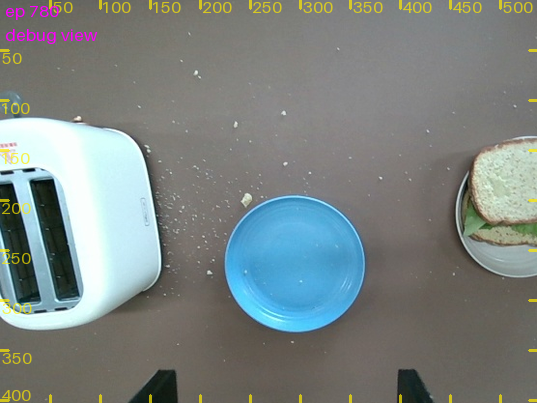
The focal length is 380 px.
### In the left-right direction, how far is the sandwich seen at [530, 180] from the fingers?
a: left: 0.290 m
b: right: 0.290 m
b

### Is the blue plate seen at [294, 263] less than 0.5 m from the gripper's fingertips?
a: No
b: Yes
b

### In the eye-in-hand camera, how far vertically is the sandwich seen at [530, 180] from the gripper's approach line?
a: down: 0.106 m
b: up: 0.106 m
b

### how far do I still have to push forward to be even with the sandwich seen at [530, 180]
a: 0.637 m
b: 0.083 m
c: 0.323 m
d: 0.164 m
c

